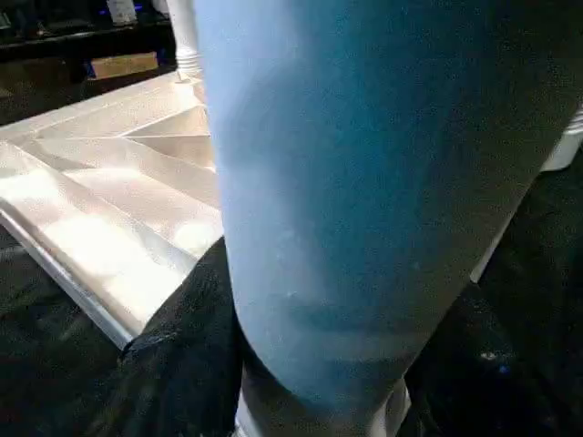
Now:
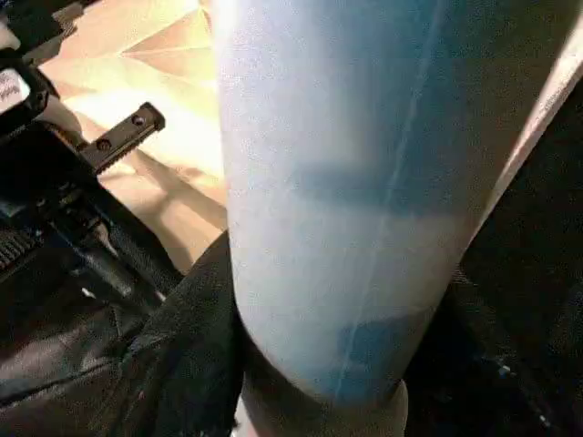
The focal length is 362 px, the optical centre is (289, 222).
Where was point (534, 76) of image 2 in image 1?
on the gripper
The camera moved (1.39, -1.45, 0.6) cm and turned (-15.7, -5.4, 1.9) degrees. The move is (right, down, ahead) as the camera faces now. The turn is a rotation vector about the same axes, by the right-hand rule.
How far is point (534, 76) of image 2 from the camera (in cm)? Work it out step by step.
In image 1: it moves with the camera, so can't triangulate
Depth by eye ~ 4.3 cm
